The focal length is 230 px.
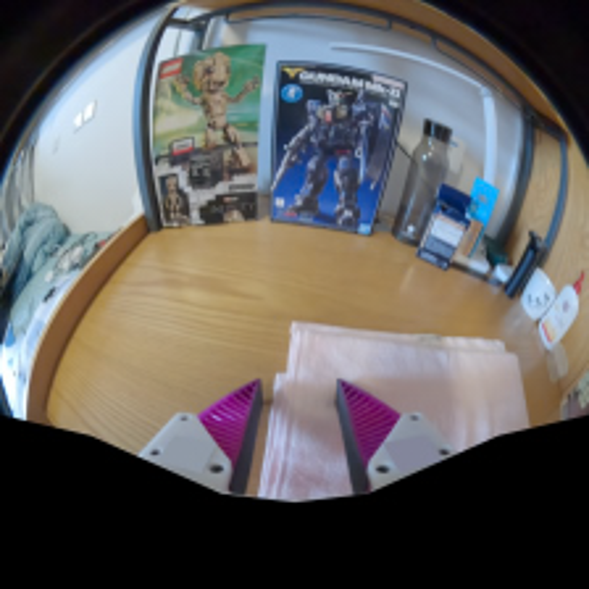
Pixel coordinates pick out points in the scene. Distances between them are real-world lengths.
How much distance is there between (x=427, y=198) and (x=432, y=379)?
12.24 inches

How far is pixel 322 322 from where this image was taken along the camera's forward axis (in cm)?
26.3

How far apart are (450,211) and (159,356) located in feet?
1.52

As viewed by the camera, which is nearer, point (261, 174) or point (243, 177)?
point (243, 177)

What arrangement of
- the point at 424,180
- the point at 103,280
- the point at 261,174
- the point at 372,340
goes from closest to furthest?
the point at 372,340 → the point at 103,280 → the point at 424,180 → the point at 261,174

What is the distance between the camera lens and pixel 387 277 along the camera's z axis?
33.2cm

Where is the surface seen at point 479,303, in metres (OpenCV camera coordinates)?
(0.329, 0.018, 0.309)

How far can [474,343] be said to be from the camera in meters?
0.24

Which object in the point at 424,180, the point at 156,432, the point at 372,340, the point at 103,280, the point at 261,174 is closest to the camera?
the point at 156,432

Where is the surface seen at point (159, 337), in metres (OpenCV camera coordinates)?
(-0.156, 0.051, 0.228)

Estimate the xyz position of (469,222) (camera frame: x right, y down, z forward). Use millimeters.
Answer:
(294, -121, 288)

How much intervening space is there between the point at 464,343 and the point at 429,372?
0.09m

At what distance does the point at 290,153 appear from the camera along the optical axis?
1.036 feet

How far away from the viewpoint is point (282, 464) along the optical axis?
0.14m

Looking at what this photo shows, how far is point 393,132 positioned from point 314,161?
0.14m

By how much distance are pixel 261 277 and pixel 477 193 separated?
1.337 ft

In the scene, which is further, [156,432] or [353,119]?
[353,119]

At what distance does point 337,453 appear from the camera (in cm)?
15.3

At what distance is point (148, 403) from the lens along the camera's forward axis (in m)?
0.17

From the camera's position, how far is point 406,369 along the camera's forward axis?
0.21 metres

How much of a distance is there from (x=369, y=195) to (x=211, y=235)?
0.922 ft

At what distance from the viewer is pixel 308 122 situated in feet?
0.89

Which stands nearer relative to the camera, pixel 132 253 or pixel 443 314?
pixel 443 314
